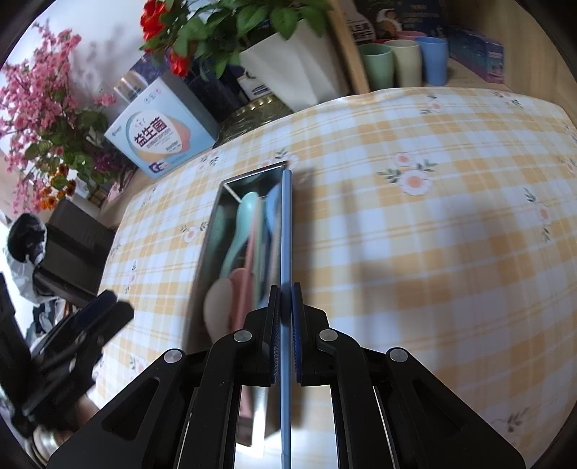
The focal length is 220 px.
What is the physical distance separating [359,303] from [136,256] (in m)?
0.413

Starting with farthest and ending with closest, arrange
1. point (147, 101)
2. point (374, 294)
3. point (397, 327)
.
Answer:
point (147, 101) → point (374, 294) → point (397, 327)

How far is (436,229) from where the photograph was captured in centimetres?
17.3

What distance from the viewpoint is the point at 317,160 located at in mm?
280

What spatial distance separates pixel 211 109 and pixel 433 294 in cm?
64.3

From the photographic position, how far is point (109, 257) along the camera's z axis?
0.459 meters

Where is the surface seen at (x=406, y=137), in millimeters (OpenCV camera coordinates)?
(160, -134, 237)

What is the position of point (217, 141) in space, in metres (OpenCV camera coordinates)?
(-0.164, -0.240, 0.494)

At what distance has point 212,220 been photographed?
0.813 feet

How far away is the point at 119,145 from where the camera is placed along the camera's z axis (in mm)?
465

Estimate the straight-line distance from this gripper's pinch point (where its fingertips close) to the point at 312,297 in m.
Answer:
0.073

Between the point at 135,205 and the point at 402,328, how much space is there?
64.6 centimetres

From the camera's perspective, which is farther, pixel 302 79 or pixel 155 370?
pixel 302 79

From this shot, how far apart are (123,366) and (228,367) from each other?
363mm

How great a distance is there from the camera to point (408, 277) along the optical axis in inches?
6.58

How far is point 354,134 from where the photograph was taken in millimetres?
277

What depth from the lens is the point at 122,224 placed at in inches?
20.00

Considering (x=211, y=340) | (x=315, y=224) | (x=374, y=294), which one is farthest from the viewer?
(x=315, y=224)

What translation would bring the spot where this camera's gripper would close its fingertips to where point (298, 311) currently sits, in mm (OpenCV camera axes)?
(5, -6, -37)

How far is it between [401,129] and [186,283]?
0.360 meters

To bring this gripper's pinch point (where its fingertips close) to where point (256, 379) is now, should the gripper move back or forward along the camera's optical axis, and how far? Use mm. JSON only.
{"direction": "back", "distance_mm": 66}

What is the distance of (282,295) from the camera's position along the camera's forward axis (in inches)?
4.75

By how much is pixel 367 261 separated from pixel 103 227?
2.876 feet

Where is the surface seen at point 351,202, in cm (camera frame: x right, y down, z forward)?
(7.1, -3.9, 22.7)

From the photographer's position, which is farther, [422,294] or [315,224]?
[315,224]

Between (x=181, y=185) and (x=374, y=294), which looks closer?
(x=374, y=294)

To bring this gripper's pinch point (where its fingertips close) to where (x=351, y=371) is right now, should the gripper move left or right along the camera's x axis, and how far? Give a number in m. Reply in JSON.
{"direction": "right", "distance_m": 0.020}
